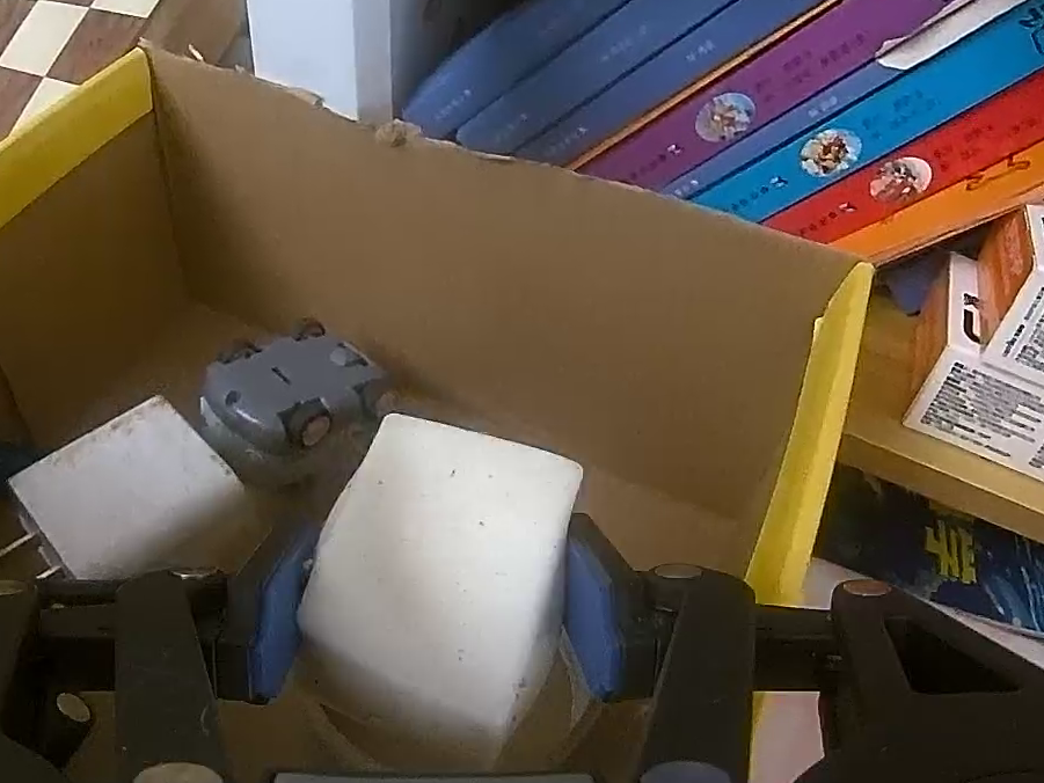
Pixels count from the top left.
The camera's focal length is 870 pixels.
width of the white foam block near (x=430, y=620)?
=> 3.8 cm
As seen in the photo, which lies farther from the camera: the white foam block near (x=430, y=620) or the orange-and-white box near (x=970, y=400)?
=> the orange-and-white box
